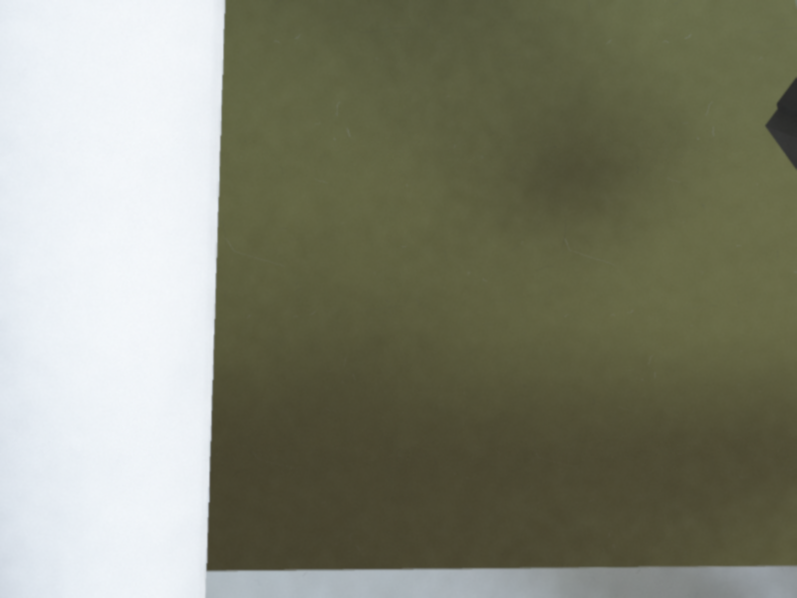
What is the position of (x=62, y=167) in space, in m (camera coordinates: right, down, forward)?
(-0.062, -0.024, 0.222)

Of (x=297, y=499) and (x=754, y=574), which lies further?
(x=297, y=499)

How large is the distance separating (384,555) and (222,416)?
0.244 meters

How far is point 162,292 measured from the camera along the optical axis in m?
0.258

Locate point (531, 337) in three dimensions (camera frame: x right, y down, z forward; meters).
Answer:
(0.102, 0.029, 0.924)

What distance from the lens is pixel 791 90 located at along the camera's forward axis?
51.2 centimetres

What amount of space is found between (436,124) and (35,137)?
0.578 m

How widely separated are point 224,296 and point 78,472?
2.018 feet

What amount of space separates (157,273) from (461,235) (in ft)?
1.987

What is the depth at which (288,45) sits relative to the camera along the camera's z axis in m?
0.737

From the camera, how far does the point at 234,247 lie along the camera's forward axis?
0.854 metres

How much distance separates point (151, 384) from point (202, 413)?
0.115ft

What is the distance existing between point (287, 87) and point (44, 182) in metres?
0.548

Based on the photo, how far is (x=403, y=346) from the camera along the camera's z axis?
0.929 metres

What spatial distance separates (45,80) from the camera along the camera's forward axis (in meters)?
0.209

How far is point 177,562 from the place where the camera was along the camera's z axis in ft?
1.076

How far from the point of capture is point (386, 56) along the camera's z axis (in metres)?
0.744

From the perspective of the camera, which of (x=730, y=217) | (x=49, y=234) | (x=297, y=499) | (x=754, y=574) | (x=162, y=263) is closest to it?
(x=49, y=234)

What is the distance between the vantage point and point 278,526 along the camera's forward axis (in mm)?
1094

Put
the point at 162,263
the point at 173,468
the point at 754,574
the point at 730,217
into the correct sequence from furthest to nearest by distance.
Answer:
the point at 730,217 → the point at 754,574 → the point at 173,468 → the point at 162,263

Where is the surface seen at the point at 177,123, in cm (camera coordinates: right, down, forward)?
(-4.3, -3.4, 23.5)

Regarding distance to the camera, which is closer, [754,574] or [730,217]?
[754,574]
